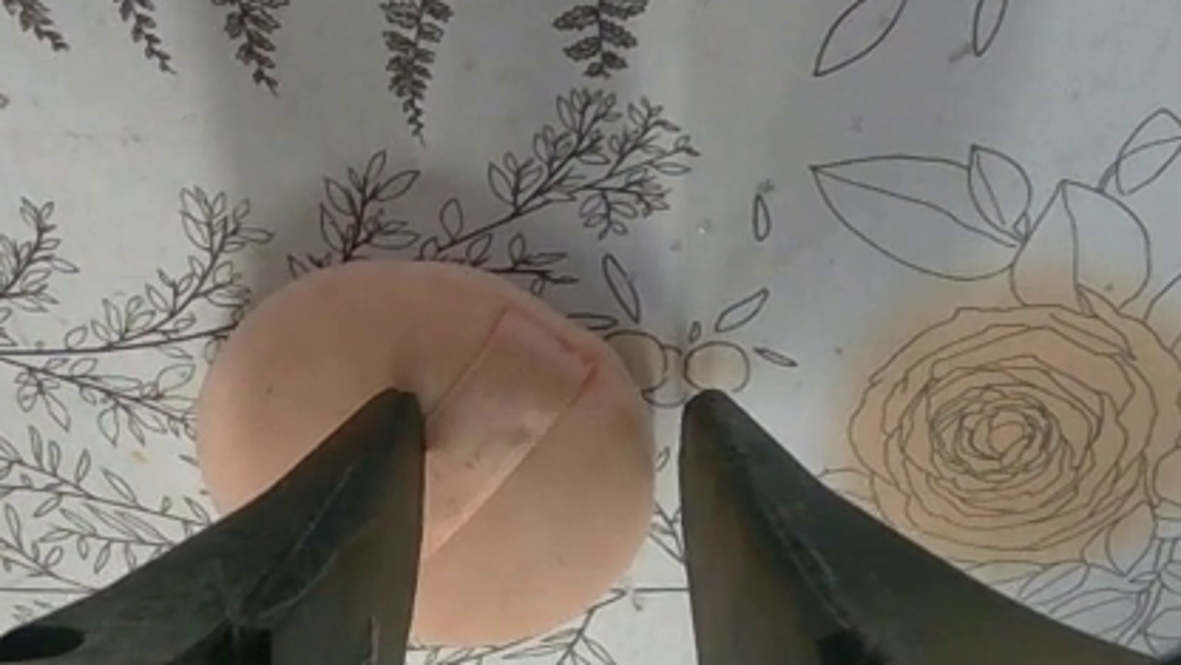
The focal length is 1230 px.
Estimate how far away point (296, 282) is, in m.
0.15
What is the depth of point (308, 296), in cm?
15.3
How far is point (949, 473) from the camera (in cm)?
15.8
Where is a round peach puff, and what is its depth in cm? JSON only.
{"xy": [296, 385], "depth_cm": 15.5}
